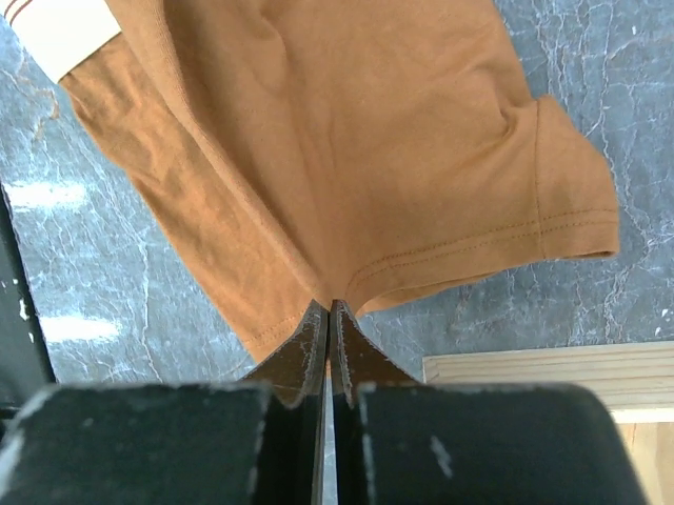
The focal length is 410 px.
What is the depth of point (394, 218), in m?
0.19
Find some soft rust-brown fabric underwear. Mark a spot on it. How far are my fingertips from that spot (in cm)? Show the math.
Where the fingertips would meet: at (329, 311), depth ≈ 14.9 cm
Soft rust-brown fabric underwear: at (361, 153), depth ≈ 18.2 cm
Ahead = object depth - fingertip depth = 18.2 - 14.9 = 3.3 cm
Right of the fingertips ≈ 1.4 cm
Down from the fingertips ≈ -6.5 cm
Straight-line distance = √(ahead² + right² + down²) = √(3.3² + 1.4² + (-6.5)²) = 7.4 cm
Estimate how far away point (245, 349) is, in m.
0.23
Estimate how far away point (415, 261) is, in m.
0.19
